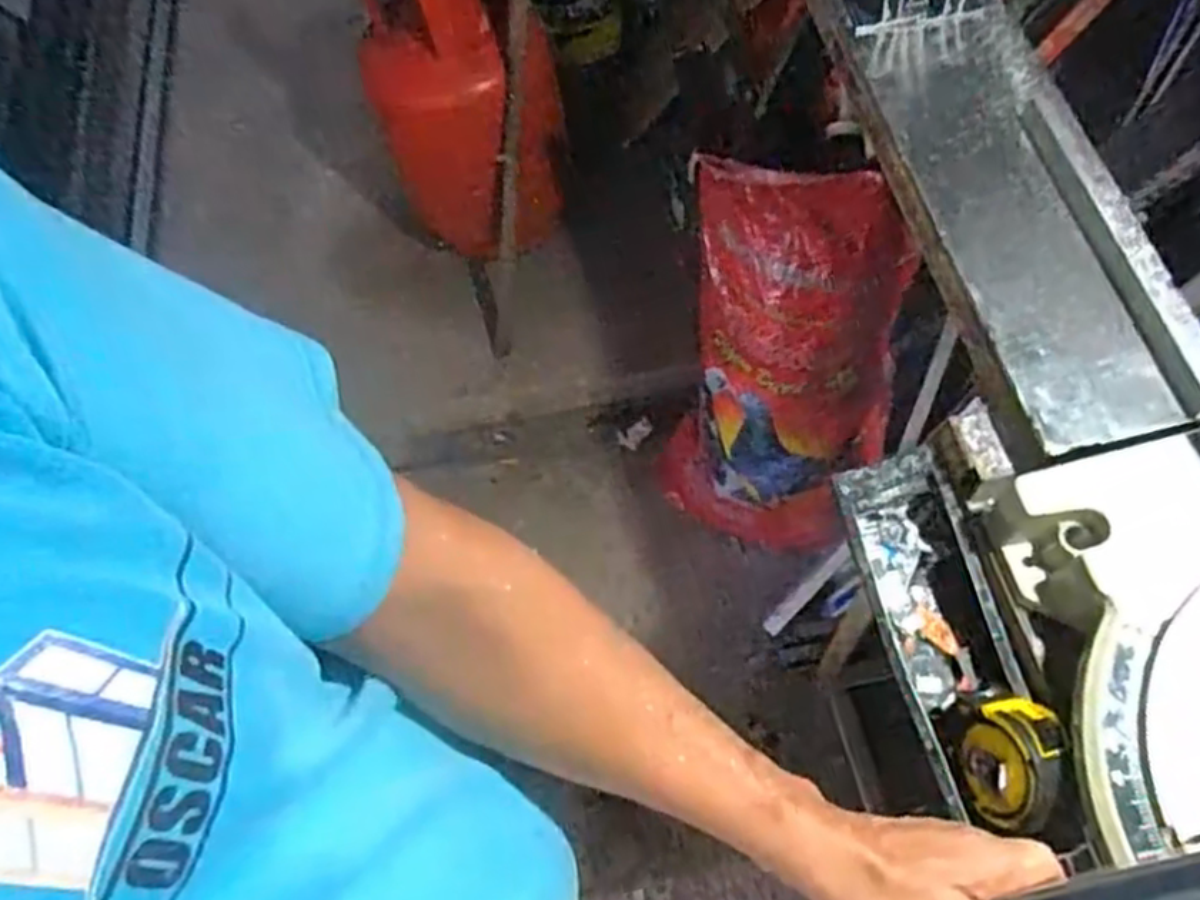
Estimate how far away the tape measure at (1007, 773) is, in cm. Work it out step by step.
Edge pixels: (1007, 693), (1007, 835)
True span: about 9.1 cm
Span in pixels = 835 - 693 = 142 px
Focal length: about 910 px
Distance from the camera = focal length * true span / span in pixels = 910 * 9.1 / 142 = 58.3 cm
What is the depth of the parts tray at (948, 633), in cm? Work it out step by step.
Edge pixels: (880, 464), (1071, 874)
True span: about 32.6 cm
Span in pixels = sqrt((1071 - 880)^2 + (874 - 464)^2) = 452 px
Distance from the camera = focal length * true span / span in pixels = 910 * 32.6 / 452 = 65.6 cm
